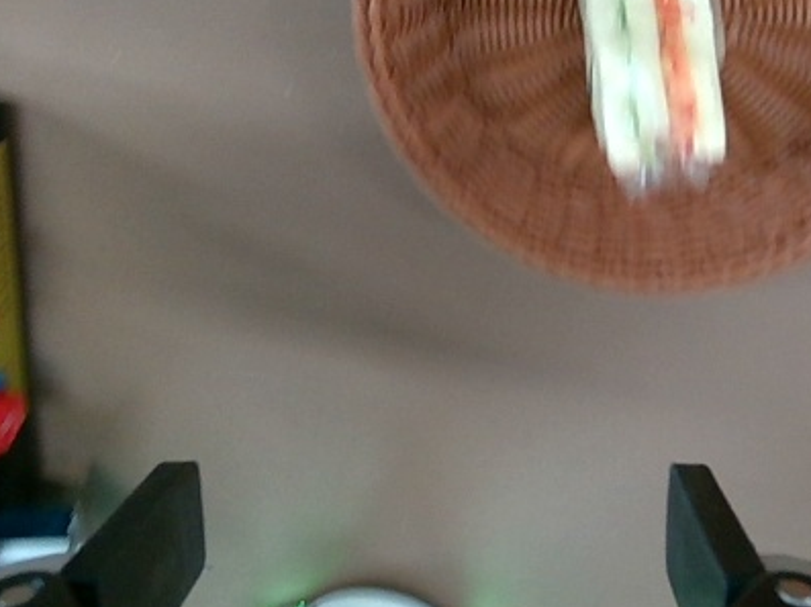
How far are the pincers' tips from the sandwich? Round it. Tell me briefly. Answer: The straight-line distance between the gripper tips and the sandwich is 23 centimeters.
